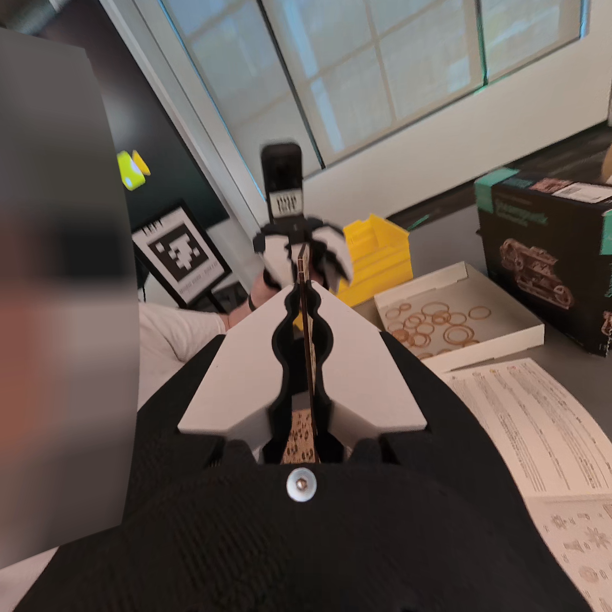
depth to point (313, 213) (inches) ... 110.0
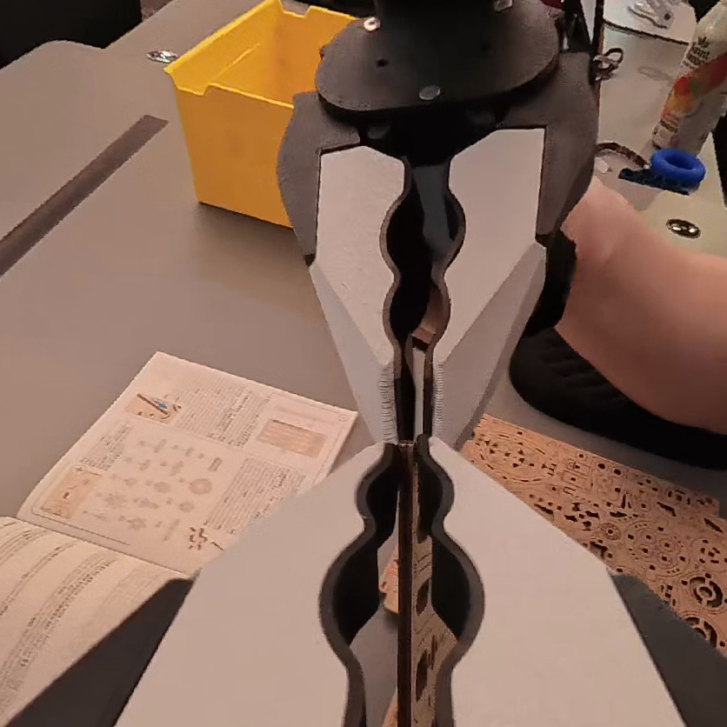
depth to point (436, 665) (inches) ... 7.2
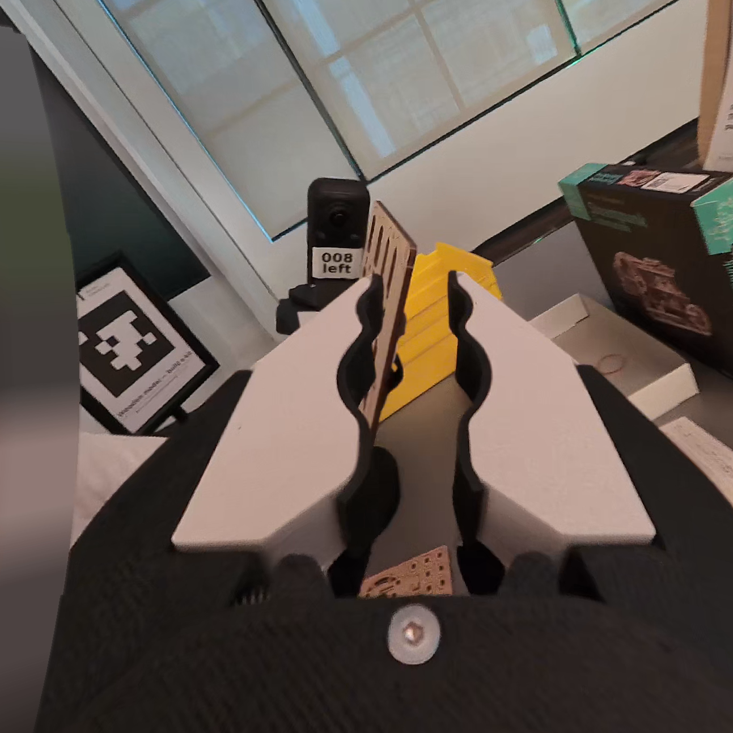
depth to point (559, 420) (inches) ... 3.2
